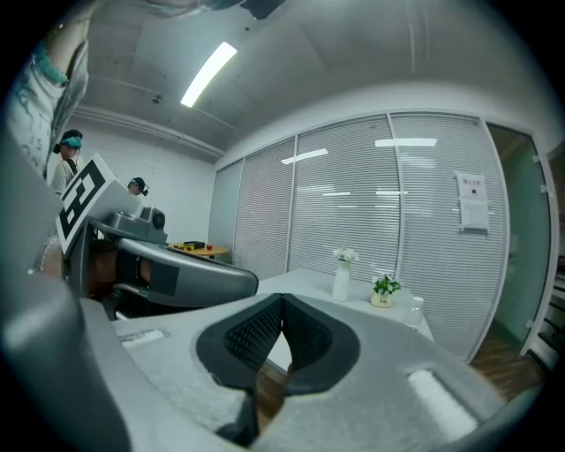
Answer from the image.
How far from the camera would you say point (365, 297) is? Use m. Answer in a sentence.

The camera depth at point (365, 297) is 0.73 m.

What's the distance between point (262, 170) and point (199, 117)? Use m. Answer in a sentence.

distance from point (262, 170) to point (199, 117) is roughly 2.18 m

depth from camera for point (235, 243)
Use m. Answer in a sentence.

The camera sees point (235, 243) at a depth of 2.23 m.

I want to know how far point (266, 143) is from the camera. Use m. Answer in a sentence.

The camera sees point (266, 143) at a depth of 2.00 m.

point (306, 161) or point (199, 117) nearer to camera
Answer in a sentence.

Measured from the camera, the closer of point (306, 161) and point (199, 117) is point (306, 161).

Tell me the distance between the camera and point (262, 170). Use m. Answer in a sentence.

From where the picture was taken, point (262, 170) is about 1.99 m away.

